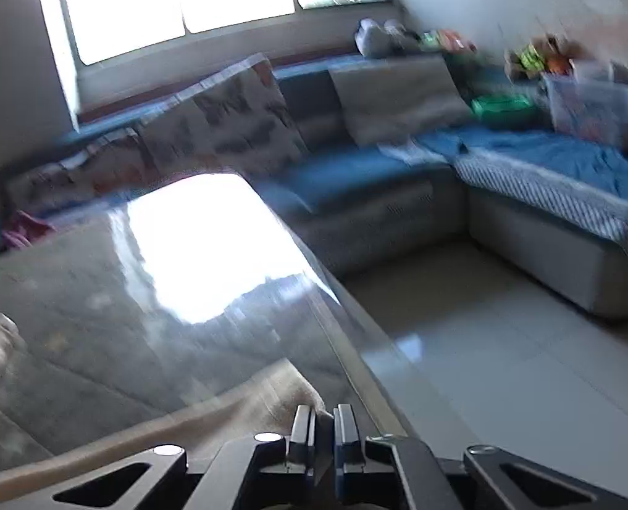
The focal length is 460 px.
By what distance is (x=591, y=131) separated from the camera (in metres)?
1.455

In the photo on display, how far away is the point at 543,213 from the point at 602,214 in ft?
0.737

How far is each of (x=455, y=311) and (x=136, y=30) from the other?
2368mm

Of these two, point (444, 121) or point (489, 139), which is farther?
point (444, 121)

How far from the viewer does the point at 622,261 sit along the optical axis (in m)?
1.025

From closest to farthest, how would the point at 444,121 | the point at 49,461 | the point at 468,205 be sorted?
the point at 49,461 < the point at 468,205 < the point at 444,121

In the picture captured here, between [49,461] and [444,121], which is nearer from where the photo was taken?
[49,461]

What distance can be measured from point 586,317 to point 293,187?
3.547 feet

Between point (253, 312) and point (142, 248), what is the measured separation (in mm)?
207

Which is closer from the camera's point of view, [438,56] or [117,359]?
[117,359]

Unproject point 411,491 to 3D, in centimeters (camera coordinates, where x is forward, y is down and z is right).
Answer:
(7.0, 4.1, 1.7)

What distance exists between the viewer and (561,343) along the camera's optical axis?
1156 mm

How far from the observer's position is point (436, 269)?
5.309 feet

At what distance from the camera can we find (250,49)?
2.526 meters

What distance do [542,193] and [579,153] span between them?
36.4 cm

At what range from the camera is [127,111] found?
2.104 meters

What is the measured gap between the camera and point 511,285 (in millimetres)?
1455

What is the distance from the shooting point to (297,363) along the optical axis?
0.244 meters

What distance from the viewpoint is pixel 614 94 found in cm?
130.7

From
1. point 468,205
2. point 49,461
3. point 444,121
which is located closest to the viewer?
point 49,461

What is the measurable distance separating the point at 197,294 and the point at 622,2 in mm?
1918

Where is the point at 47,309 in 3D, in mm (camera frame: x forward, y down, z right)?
(372, 45, -248)

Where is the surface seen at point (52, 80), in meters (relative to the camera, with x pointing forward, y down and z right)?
(1.708, -0.813, -1.166)
